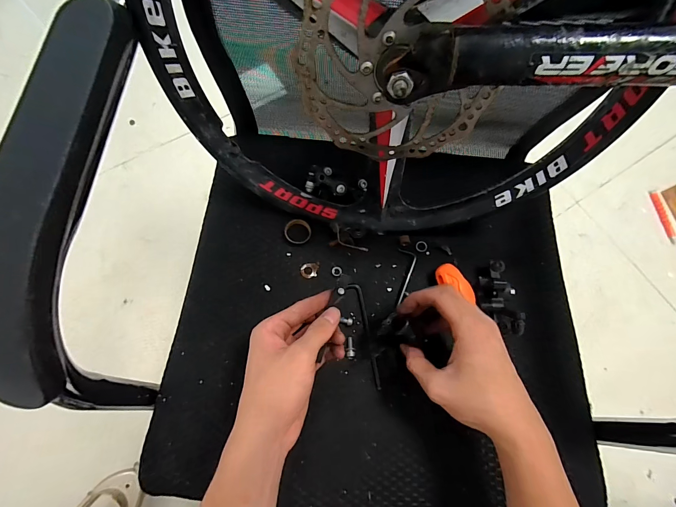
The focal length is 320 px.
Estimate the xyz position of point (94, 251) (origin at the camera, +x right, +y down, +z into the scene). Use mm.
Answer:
(-594, -4, 781)

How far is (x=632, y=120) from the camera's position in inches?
10.72

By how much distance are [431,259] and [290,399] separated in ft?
0.81

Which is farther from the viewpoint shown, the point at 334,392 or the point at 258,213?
the point at 258,213

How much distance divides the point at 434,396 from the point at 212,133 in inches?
12.97

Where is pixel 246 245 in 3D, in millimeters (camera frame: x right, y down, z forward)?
(-112, -10, 390)

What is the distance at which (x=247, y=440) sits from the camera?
0.758 feet

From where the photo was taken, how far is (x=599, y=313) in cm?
82.8

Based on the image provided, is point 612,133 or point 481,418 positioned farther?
point 612,133

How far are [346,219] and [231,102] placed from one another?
0.23 meters

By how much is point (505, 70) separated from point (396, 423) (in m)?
0.32

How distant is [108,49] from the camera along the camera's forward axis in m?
0.22

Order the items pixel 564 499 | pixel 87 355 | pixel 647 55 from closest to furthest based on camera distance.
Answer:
pixel 647 55, pixel 564 499, pixel 87 355

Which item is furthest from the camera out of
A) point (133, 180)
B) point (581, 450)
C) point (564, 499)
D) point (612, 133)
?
point (133, 180)

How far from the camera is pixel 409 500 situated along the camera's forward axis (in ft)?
1.03

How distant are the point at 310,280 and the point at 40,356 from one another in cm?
24.5

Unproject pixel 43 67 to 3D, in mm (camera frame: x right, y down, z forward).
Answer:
(-191, -121, 208)

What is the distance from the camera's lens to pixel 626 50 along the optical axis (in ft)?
0.59

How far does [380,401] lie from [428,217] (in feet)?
0.72

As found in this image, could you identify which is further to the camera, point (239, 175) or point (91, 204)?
point (91, 204)

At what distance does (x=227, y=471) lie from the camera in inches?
8.87

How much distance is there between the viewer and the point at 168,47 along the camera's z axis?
0.891 feet

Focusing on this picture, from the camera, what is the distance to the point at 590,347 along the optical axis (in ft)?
2.70
